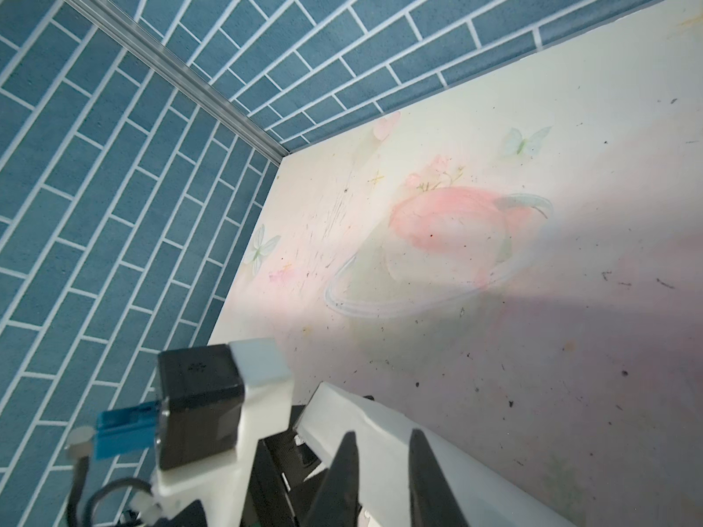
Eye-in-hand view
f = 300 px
[request] Looking at this photo, would you say point (227, 19) is nearer to the camera than point (161, 410)? Reply YES or NO.
[reply] NO
[request] Looking at this photo, would you say point (292, 334) is nearer to the camera than point (570, 411)? Reply YES or NO.
[reply] NO
[request] Looking at this photo, would you say point (329, 279) is nearer to the camera than point (400, 272)? Reply YES or NO.
[reply] NO
